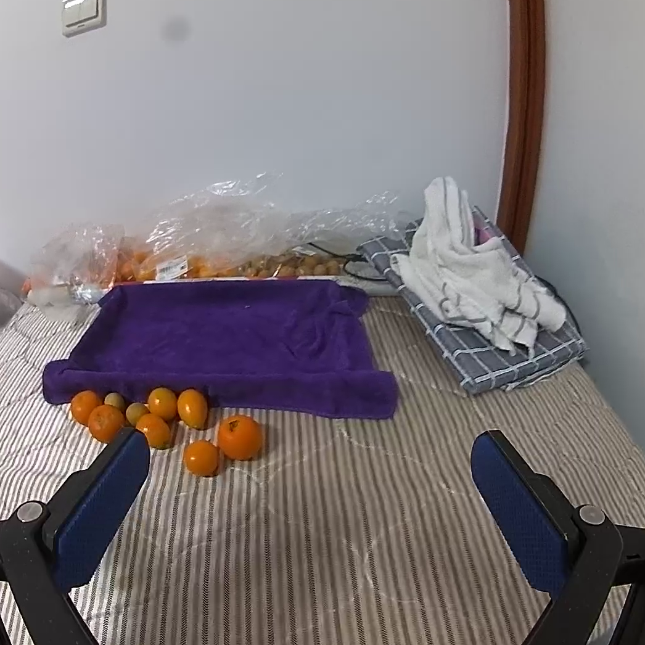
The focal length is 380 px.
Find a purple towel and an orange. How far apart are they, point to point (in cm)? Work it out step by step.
Purple towel: pixel (249, 343), depth ≈ 46.8 cm
Orange: pixel (239, 432), depth ≈ 32.1 cm
Difference across the image ≈ 7.2 cm
Depth difference = 46.8 - 32.1 = 14.7 cm
Straight-line distance = sqrt(difference across the image^2 + depth difference^2) = sqrt(7.2^2 + 14.7^2) = 16.4 cm
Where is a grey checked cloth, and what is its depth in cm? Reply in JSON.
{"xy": [482, 369], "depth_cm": 39.1}
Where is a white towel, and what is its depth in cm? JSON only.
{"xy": [472, 285], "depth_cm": 43.8}
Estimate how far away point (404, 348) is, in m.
0.469
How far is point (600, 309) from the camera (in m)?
0.470
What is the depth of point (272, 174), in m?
0.553
